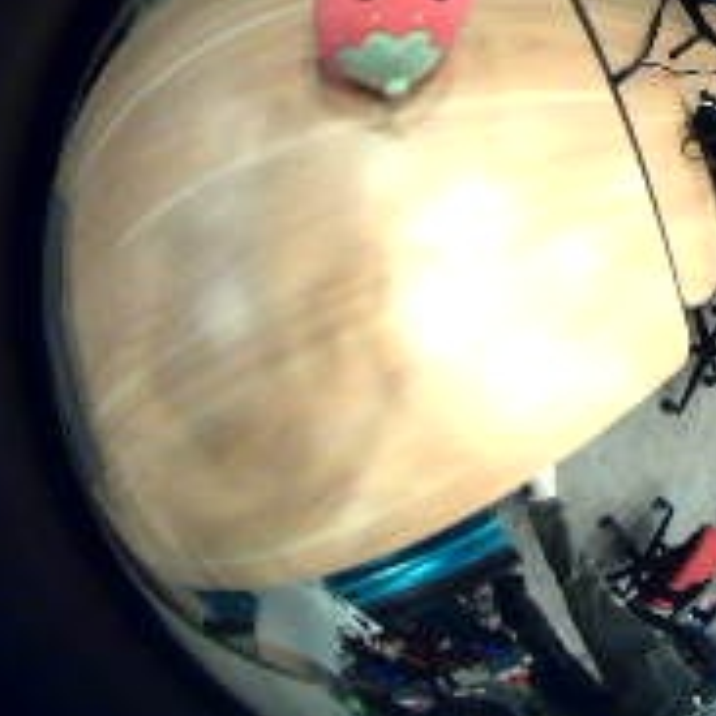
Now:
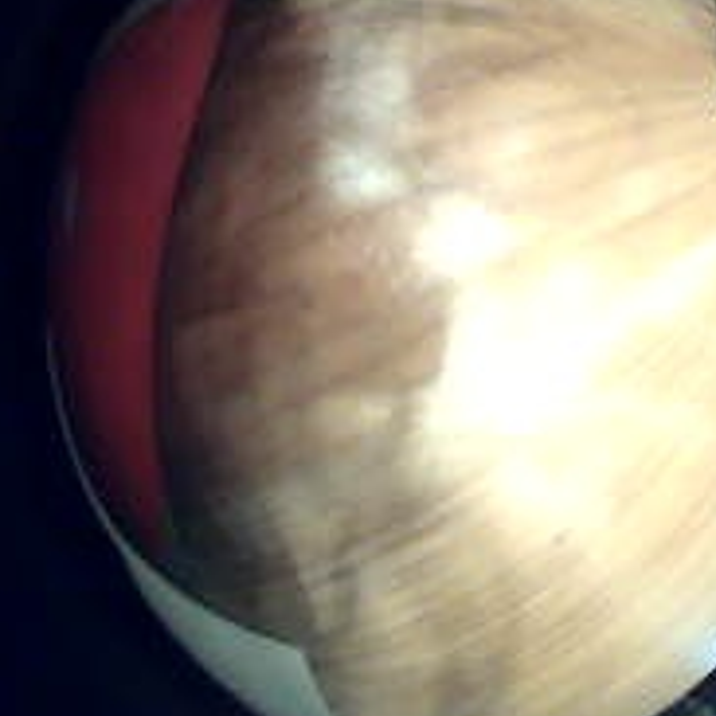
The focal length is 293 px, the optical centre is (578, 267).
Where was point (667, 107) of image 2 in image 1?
[563, 62]
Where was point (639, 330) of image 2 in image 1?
[545, 99]
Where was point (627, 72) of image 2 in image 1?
[551, 53]
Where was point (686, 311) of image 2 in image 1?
[560, 102]
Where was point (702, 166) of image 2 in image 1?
[573, 76]
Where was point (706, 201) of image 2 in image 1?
[572, 84]
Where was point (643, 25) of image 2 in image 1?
[561, 40]
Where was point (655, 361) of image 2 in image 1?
[548, 107]
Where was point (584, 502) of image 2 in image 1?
[528, 124]
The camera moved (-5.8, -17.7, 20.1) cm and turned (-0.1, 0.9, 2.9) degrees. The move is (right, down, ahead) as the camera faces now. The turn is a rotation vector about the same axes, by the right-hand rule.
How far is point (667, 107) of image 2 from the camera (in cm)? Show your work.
Same point in image 1: (563, 62)
Lens distortion: too large to triangulate
Depth ≈ 7.7 cm
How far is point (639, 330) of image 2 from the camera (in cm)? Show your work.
Same point in image 1: (545, 99)
Lens distortion: too large to triangulate
Depth ≈ 6.1 cm
